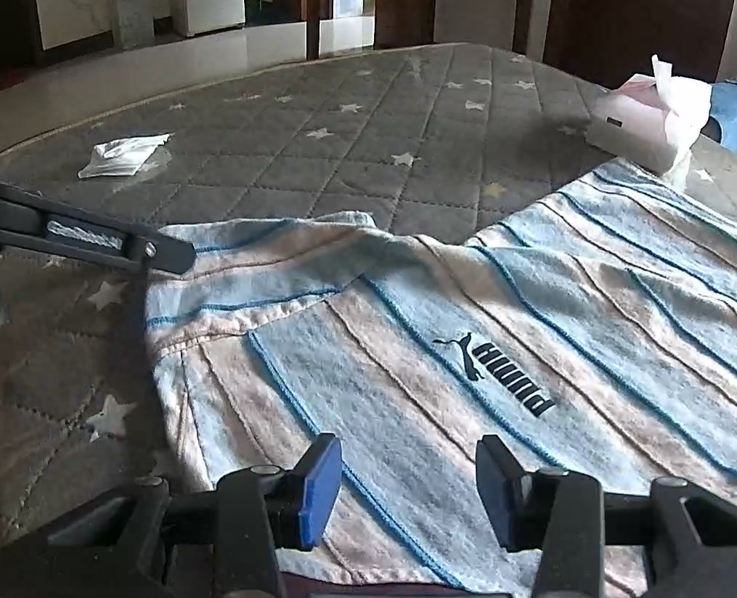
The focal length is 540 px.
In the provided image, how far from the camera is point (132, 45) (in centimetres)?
377.1

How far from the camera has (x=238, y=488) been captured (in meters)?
0.088

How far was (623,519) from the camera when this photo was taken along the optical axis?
0.264ft

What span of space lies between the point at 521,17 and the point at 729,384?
2534mm

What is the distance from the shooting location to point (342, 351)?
247 mm

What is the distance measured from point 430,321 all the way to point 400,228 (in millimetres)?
94

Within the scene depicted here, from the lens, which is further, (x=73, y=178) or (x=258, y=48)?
(x=258, y=48)

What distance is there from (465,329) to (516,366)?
0.104ft

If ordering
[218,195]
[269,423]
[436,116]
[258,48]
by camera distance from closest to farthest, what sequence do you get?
[269,423] < [218,195] < [436,116] < [258,48]

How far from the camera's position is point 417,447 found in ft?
0.681

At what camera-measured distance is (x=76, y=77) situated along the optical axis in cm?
332.0

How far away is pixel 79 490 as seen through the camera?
0.634 feet

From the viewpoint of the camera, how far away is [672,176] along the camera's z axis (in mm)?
425

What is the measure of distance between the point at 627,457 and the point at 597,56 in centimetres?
247.6

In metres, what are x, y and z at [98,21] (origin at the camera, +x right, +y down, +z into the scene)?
(-2.260, -2.289, 3.639)

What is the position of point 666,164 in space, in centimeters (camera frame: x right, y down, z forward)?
(25.8, -12.0, 41.1)

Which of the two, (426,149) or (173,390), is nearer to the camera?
(173,390)

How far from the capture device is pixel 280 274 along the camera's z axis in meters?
0.294

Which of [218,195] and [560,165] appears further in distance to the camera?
[560,165]

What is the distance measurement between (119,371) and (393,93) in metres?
0.426

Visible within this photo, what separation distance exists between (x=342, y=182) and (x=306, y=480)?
310mm

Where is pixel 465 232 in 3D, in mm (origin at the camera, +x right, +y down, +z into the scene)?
(61, -42, 337)

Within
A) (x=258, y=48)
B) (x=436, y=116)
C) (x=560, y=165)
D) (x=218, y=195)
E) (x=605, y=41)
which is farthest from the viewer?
(x=258, y=48)
